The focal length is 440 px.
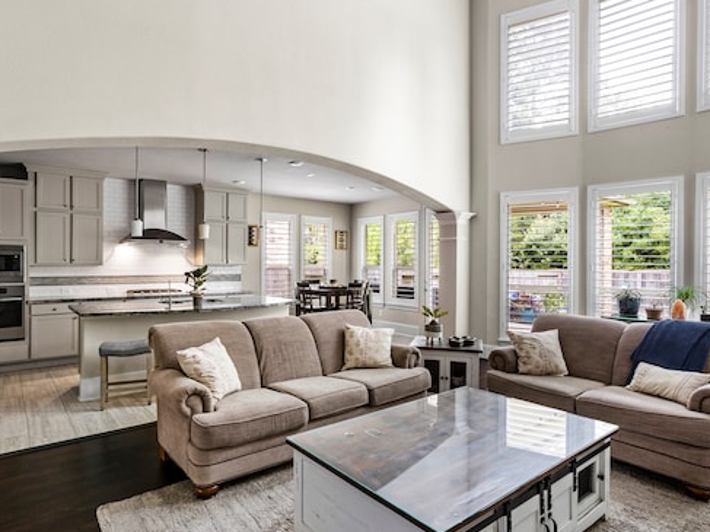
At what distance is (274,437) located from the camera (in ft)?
9.09

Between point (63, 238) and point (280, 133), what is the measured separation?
3885 millimetres

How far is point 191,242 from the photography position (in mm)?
7568

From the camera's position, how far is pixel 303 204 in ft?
29.4

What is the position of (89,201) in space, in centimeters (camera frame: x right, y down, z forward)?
(-384, -93, 614)

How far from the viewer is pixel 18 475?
8.62 feet

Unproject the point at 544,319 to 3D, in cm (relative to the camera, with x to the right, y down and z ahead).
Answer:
(176, 51, 431)

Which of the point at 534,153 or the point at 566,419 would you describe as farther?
the point at 534,153

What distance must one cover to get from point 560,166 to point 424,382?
343 cm

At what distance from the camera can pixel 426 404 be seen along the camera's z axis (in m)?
2.88

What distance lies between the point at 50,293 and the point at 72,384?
6.53 ft

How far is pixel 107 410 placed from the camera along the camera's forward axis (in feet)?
12.7

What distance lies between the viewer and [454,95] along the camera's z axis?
6.01m

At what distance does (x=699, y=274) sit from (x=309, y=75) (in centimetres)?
443

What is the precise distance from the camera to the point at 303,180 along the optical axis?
7.11m

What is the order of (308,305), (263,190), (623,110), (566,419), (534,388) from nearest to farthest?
1. (566,419)
2. (534,388)
3. (623,110)
4. (308,305)
5. (263,190)

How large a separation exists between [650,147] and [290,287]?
6.03 meters

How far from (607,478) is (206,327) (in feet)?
8.89

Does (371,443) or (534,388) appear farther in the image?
(534,388)

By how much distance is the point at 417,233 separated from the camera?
27.4 feet

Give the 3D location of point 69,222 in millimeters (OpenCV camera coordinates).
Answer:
(-4034, -617, 5956)

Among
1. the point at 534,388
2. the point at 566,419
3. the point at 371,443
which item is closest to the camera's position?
the point at 371,443

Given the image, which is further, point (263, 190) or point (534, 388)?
point (263, 190)
